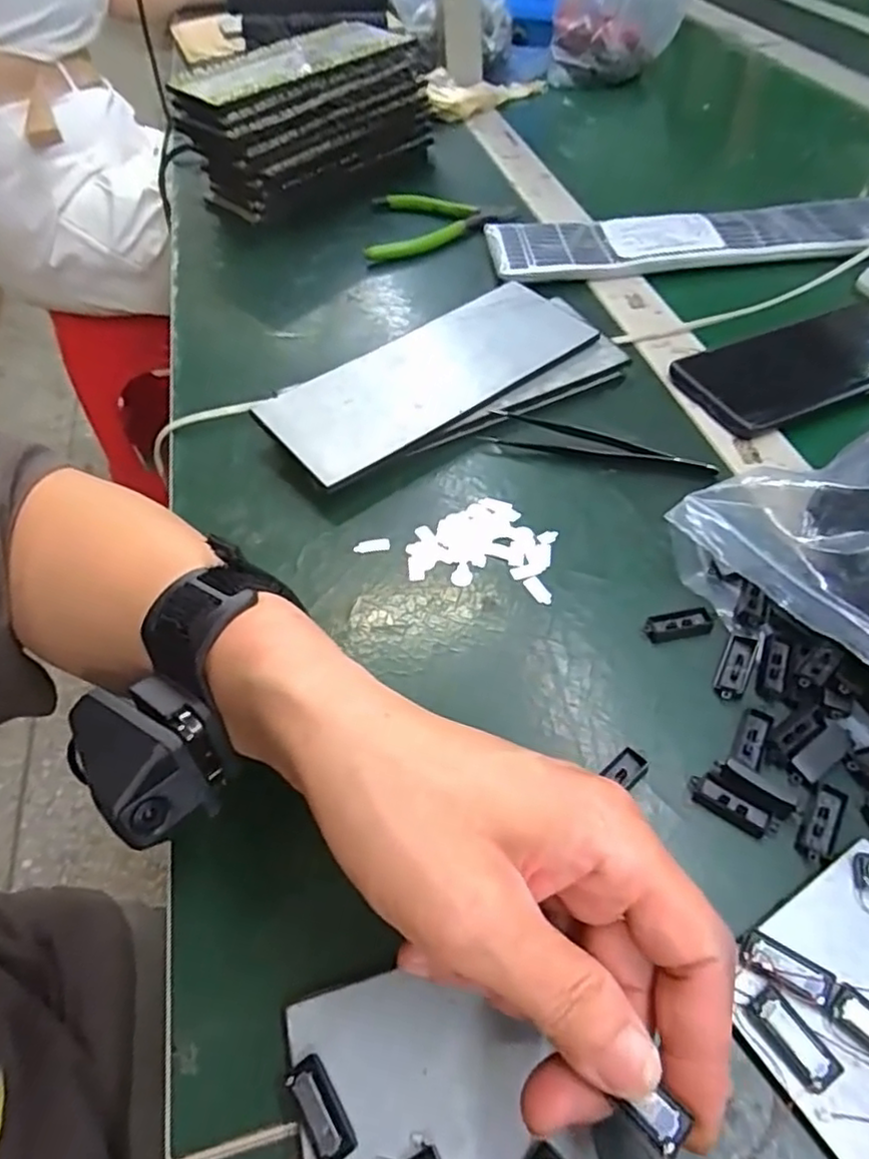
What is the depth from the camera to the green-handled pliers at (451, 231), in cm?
54.2
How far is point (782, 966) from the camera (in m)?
0.21
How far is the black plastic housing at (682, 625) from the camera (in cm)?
30.1
